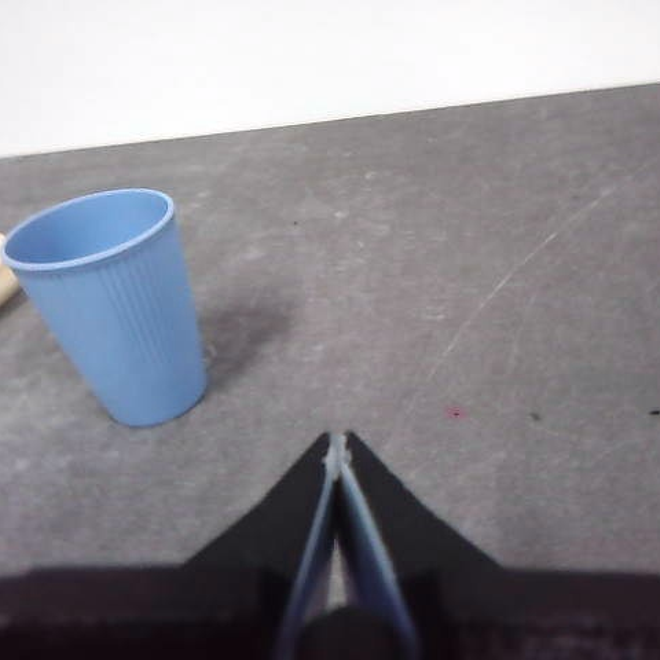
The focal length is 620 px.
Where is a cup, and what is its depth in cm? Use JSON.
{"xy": [96, 260], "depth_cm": 26.6}
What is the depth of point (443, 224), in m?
0.47
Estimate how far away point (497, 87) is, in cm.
70.0
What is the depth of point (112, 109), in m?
0.78
